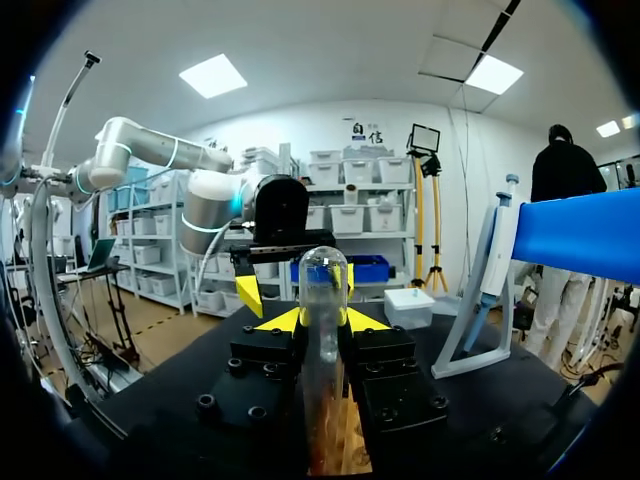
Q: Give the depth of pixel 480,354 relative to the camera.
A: 10.5 in.
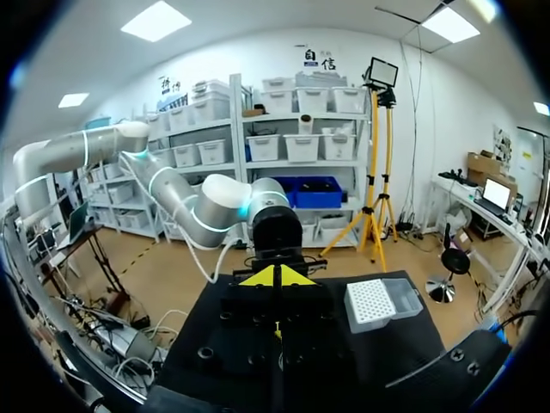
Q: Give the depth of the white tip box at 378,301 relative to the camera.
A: 13.5 in.
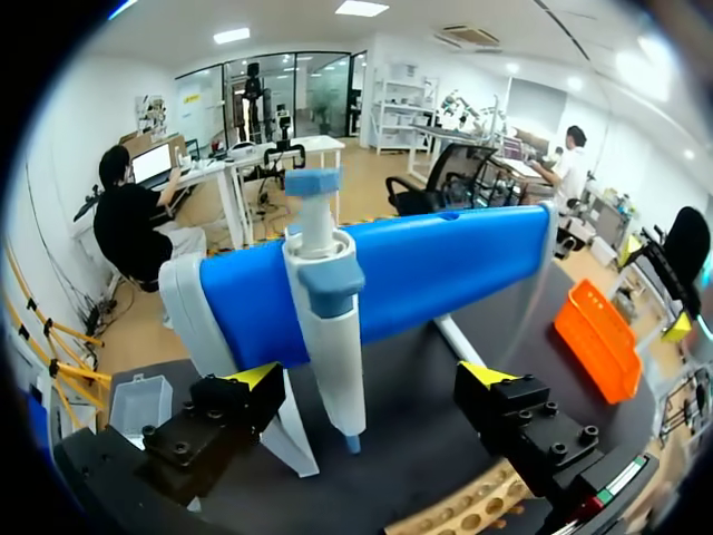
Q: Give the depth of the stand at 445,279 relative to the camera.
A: 5.5 in.
